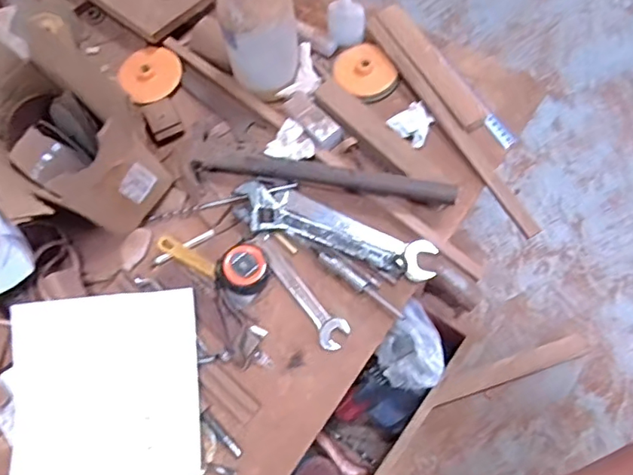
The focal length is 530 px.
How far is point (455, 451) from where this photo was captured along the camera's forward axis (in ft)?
4.00

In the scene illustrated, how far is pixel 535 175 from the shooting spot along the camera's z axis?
145.9 cm

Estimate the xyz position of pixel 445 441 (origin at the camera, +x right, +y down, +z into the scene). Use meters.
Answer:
(0.298, 0.470, 1.225)

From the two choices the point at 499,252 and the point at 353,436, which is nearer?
the point at 353,436

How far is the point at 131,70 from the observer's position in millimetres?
781

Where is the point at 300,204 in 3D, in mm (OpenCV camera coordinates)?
(-21, -43, 701)

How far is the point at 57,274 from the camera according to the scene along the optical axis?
64.1cm

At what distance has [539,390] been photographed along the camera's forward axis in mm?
1242

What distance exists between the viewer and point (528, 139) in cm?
149.8

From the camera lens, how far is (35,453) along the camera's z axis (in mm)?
594

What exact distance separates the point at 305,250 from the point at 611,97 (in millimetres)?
1270

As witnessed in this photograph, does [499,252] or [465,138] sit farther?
[499,252]

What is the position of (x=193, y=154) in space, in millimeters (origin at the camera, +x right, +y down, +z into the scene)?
(-165, -111, 711)

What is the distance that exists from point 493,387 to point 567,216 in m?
0.50

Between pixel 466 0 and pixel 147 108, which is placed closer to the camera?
pixel 147 108

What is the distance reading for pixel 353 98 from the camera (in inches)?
28.85

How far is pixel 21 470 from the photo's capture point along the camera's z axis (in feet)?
1.93

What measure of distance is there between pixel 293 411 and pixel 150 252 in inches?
10.76

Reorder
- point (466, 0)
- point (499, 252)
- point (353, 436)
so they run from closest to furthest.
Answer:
point (353, 436) < point (499, 252) < point (466, 0)

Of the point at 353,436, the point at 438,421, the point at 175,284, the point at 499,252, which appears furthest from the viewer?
the point at 499,252

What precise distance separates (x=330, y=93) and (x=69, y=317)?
447 mm

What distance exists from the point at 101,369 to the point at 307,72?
47.1cm

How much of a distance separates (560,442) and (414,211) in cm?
84.0
